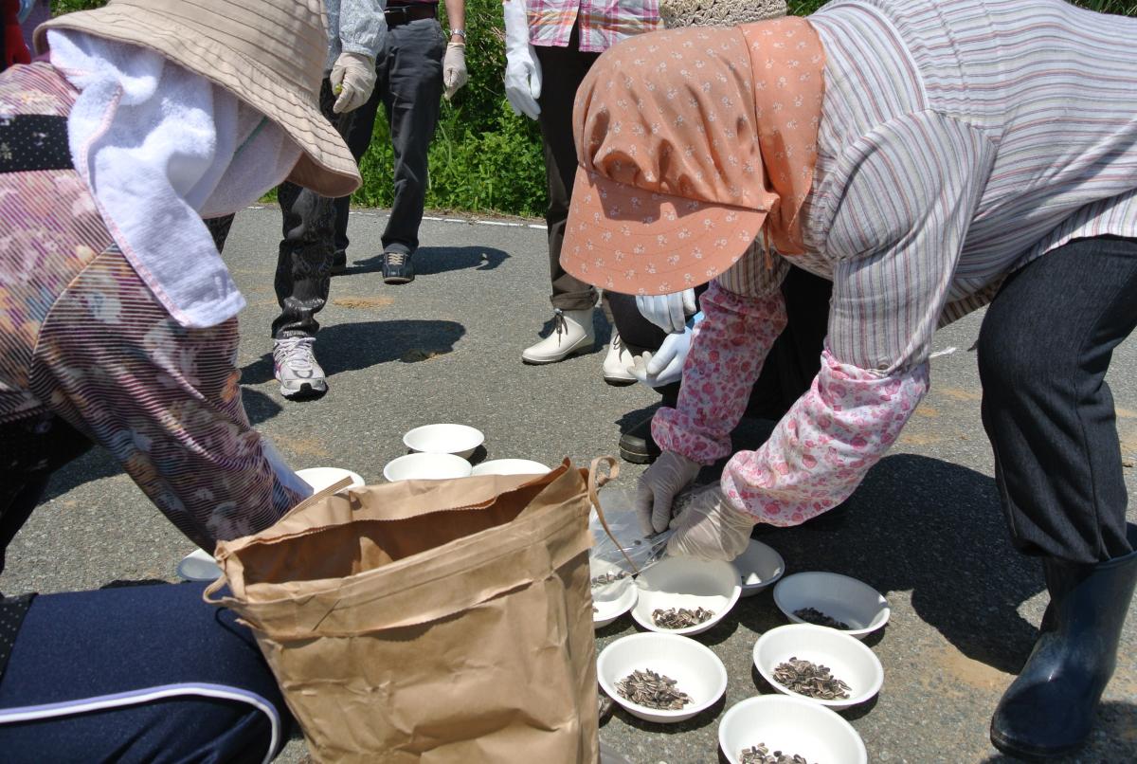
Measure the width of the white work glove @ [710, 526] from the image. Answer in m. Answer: around 0.10 m
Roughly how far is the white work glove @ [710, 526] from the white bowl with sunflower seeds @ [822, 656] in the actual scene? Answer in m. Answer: around 0.21 m
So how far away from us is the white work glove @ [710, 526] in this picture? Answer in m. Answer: around 1.56 m
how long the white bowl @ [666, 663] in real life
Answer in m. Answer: around 0.16 m
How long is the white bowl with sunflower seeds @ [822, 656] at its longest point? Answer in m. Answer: around 0.16 m
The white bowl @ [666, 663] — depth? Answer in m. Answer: around 1.55 m
